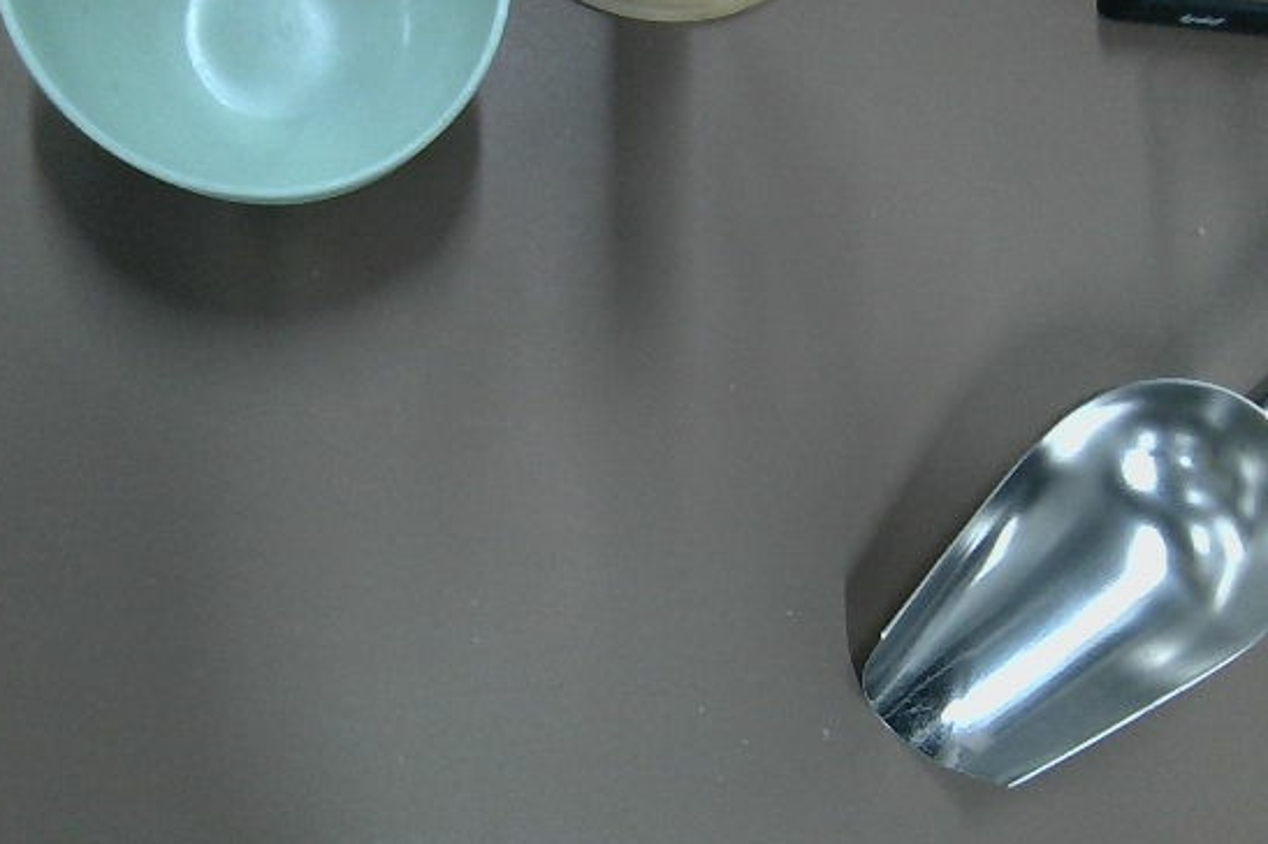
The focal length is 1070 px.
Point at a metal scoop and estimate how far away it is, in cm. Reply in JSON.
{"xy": [1106, 580], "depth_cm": 35.4}
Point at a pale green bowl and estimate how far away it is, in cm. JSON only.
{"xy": [260, 61], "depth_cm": 32.7}
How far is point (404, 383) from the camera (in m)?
0.340
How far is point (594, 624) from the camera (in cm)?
34.8
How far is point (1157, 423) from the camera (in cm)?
34.7
